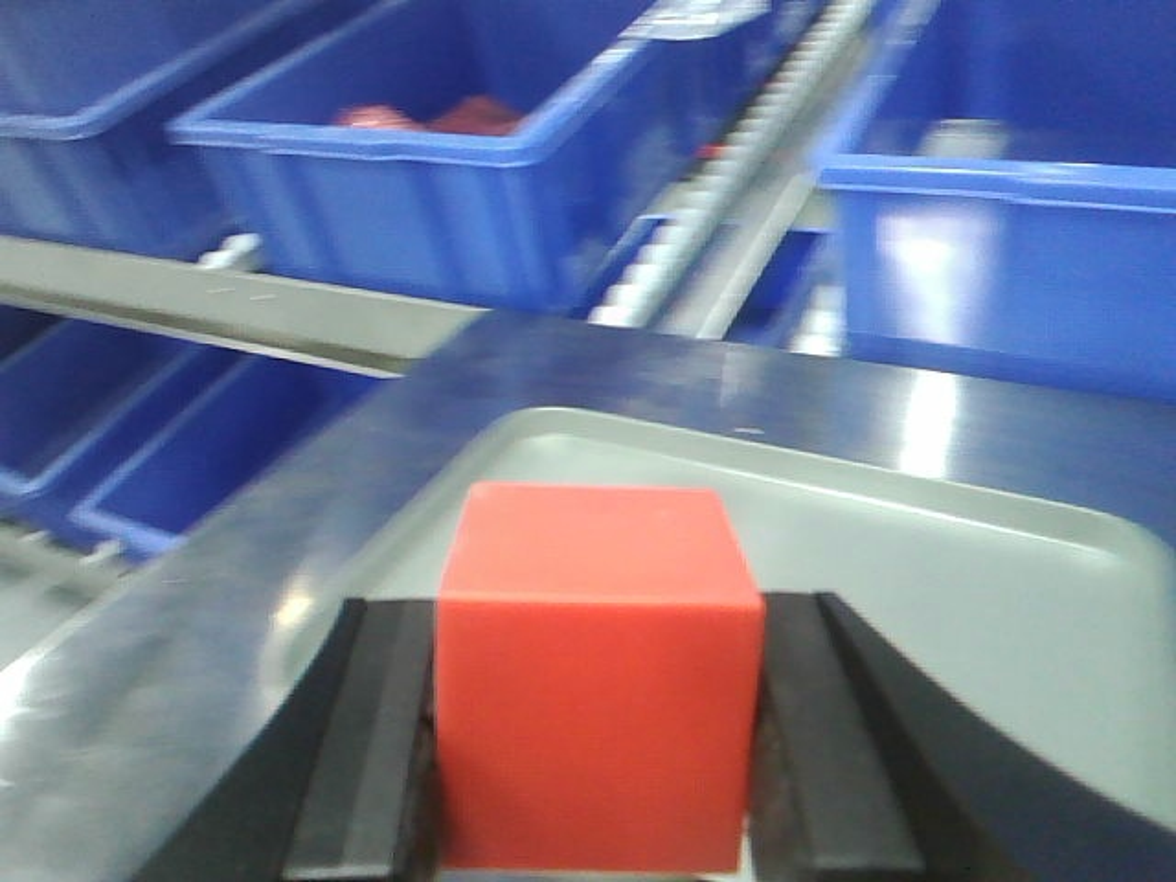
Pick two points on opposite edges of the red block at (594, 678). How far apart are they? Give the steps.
Real size ≈ 3.5 cm
Edges: (435, 674), (760, 683)
Apparent size = sqrt((760 - 435)^2 + (683 - 674)^2) = 325 px
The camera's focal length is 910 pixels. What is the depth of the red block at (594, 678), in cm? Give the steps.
Depth = focal length * real size / apparent size = 910 * 3.5 / 325 = 9.8 cm
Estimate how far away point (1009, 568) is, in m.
0.419
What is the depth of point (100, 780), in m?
0.391
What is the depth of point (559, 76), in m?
1.113
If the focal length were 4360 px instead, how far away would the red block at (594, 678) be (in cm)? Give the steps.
Depth = focal length * real size / apparent size = 4360 * 3.5 / 325 = 47.0 cm
